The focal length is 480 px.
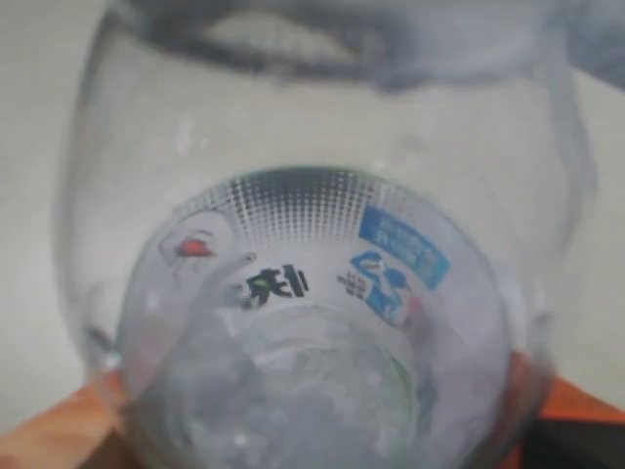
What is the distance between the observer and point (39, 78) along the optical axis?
50.0cm

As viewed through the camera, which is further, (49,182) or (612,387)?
(49,182)

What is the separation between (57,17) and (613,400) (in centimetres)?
66.0

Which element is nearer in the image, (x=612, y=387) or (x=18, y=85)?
(x=612, y=387)

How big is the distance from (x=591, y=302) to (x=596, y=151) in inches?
6.73

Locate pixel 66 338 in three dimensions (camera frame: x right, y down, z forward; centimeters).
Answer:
(-16.3, 8.2, 32.4)

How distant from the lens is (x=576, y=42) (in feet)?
1.669

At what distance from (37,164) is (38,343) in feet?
0.570

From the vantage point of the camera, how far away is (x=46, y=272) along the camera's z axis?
0.356m

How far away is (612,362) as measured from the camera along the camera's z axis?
1.027ft

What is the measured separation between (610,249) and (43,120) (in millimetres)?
505

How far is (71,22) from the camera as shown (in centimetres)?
56.9

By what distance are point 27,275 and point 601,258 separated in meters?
0.428

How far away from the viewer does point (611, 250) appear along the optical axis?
37.5cm

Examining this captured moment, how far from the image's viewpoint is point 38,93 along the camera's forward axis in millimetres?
485

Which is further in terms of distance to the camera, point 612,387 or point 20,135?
point 20,135

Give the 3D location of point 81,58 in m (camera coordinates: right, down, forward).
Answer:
(-0.247, -0.169, 0.523)

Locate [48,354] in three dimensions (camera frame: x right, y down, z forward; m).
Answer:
(-0.172, 0.091, 0.317)

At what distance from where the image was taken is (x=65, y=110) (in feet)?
1.537

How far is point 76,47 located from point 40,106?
0.103m

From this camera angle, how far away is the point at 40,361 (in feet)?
1.032
